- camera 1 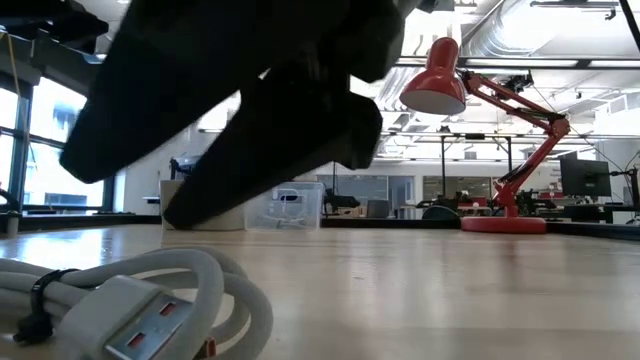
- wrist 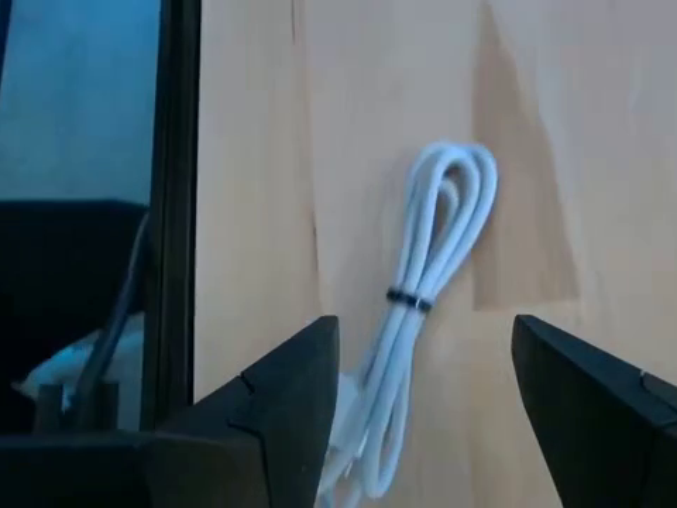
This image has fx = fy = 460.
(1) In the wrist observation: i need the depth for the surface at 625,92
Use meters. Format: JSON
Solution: {"estimate_m": 0.133}
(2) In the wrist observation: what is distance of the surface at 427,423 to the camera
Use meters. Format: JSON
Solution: {"estimate_m": 0.133}
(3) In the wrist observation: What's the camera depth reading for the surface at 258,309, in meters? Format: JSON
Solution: {"estimate_m": 0.166}
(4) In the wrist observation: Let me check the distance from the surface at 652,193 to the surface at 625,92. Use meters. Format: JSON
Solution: {"estimate_m": 0.034}
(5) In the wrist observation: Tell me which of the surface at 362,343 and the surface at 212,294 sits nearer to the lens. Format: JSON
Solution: {"estimate": "surface at 362,343"}
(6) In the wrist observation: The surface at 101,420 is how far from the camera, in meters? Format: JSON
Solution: {"estimate_m": 0.155}
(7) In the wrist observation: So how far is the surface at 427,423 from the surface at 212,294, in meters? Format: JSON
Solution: {"estimate_m": 0.091}
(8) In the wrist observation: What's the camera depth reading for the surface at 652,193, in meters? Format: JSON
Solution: {"estimate_m": 0.123}
